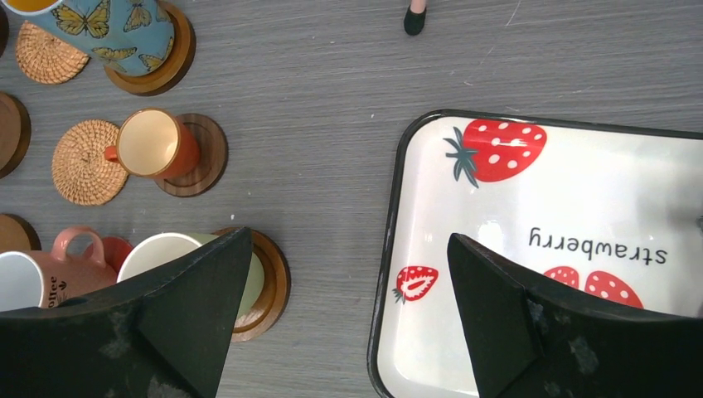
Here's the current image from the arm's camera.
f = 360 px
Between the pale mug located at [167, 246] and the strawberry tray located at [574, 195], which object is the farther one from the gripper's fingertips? strawberry tray
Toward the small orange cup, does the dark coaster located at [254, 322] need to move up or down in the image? up
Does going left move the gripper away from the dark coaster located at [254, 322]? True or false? false
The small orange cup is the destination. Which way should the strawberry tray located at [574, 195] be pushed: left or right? left
